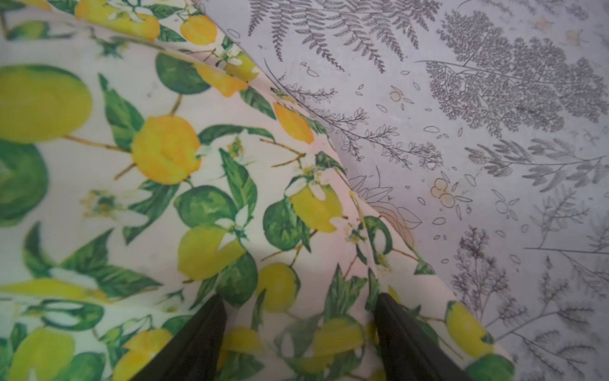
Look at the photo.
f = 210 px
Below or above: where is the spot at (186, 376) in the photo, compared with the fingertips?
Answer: Below.
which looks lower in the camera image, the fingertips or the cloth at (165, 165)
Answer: The fingertips.
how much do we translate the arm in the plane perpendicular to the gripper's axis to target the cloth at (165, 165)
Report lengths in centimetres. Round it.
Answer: 5 cm to the left, 6 cm up.
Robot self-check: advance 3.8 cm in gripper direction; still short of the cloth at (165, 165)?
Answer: Nope.
